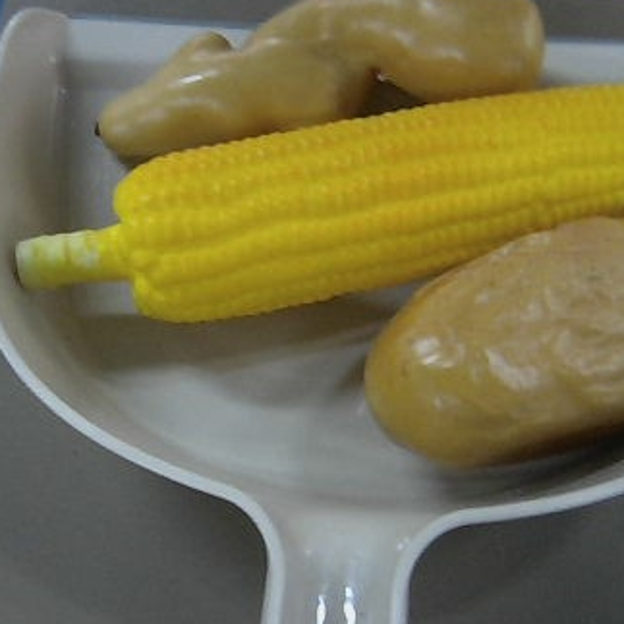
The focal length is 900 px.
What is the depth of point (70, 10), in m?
0.311
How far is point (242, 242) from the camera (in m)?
0.233
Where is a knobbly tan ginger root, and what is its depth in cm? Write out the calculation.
Location: (449, 37)
Edge pixels: (145, 81), (538, 10)
Span in the image = √((538 − 145)² + (81 − 10)²) = 399 px
True span ≈ 11.6 cm
Distance from the camera = focal length × true span / span in the image = 900 × 11.6 / 399 = 26.2 cm
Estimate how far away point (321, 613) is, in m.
0.199
